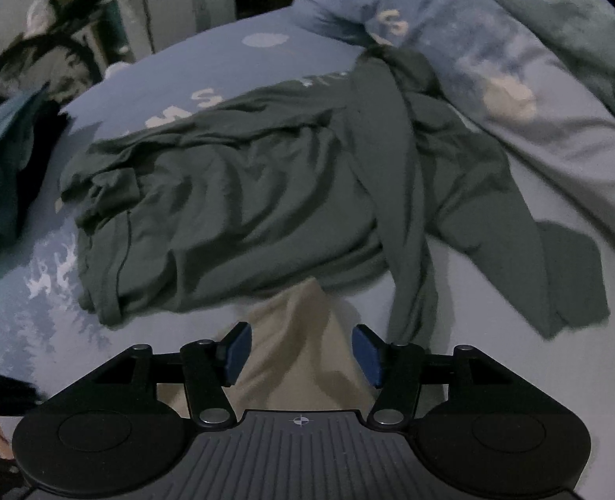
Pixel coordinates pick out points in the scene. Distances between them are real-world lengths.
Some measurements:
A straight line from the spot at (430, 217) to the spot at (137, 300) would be 29 centimeters long.
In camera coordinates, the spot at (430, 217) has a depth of 28 centimeters.
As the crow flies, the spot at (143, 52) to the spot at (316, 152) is 83 centimeters.
